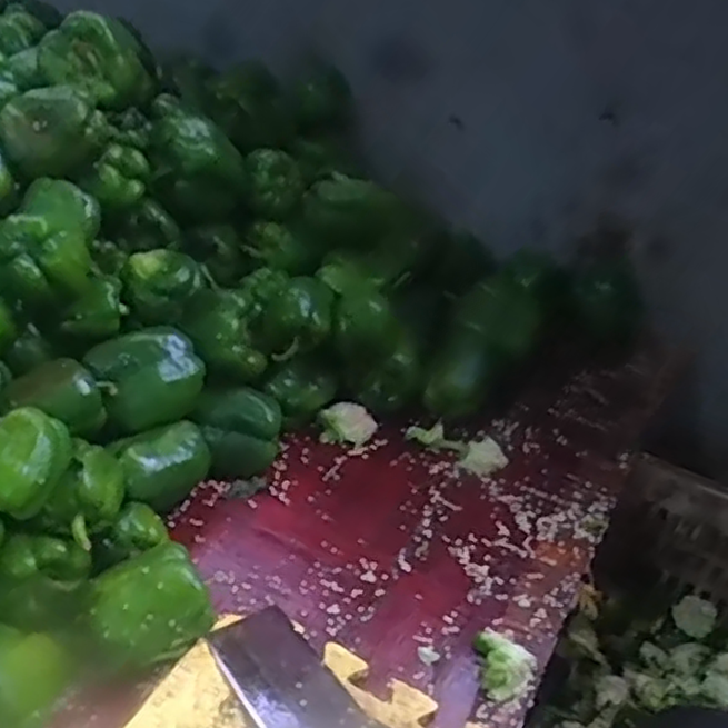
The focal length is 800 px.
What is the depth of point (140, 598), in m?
0.543
